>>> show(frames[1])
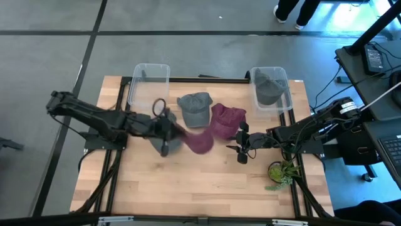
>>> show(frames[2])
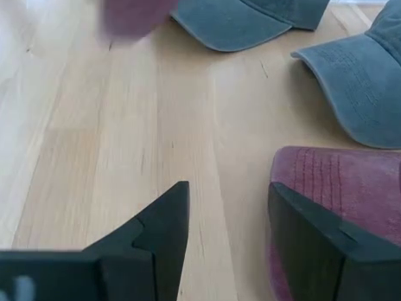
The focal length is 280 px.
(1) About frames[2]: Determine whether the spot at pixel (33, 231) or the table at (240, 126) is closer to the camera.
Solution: spot at pixel (33, 231)
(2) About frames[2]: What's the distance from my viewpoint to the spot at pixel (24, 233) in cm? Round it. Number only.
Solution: 19
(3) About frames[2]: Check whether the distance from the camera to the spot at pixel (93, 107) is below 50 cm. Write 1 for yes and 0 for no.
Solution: 1
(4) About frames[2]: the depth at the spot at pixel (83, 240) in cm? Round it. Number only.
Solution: 19
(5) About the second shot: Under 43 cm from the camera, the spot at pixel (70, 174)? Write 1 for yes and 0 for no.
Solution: 1
